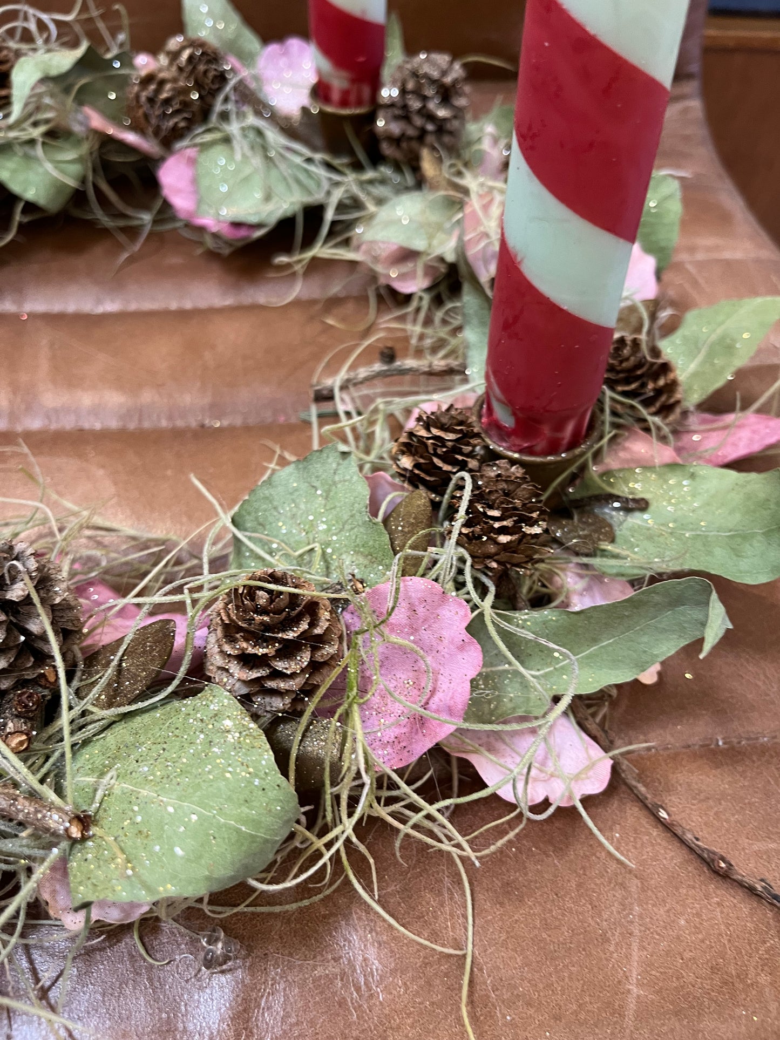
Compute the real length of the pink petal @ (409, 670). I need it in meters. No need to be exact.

roughly 0.04m

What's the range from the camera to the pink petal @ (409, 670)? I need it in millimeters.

roughly 199mm

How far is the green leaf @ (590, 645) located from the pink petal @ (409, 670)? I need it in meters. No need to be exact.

roughly 0.04m

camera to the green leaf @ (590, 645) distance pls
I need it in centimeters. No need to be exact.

roughly 21cm

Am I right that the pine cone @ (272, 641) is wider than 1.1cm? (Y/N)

Y

